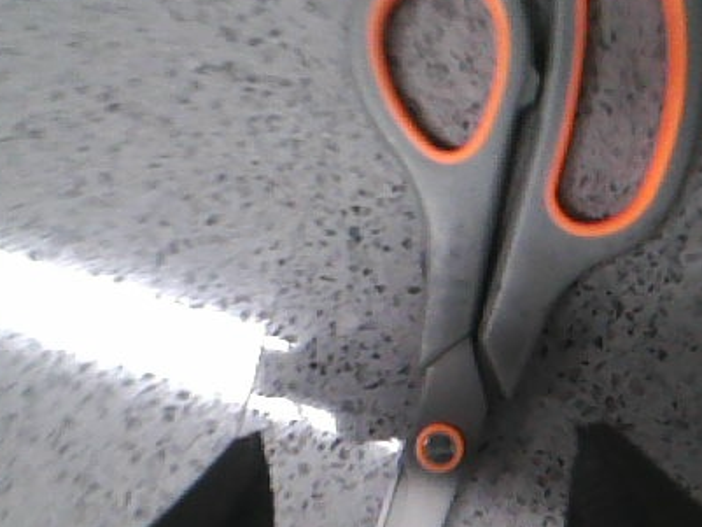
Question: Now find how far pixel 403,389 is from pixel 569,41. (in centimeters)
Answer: ~9 cm.

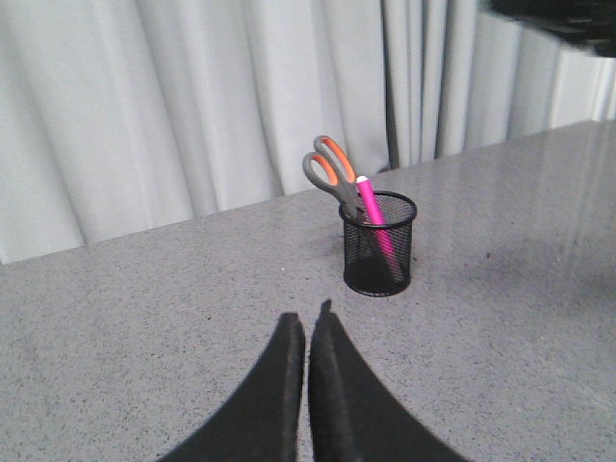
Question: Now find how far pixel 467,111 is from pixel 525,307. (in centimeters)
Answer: ~51 cm.

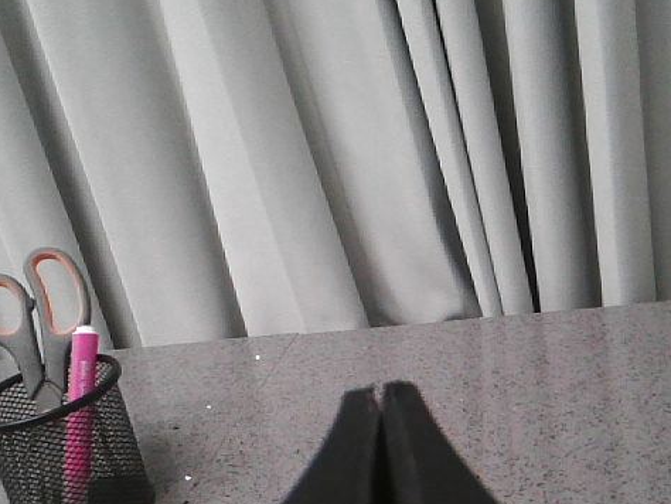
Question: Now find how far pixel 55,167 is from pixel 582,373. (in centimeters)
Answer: ~56 cm.

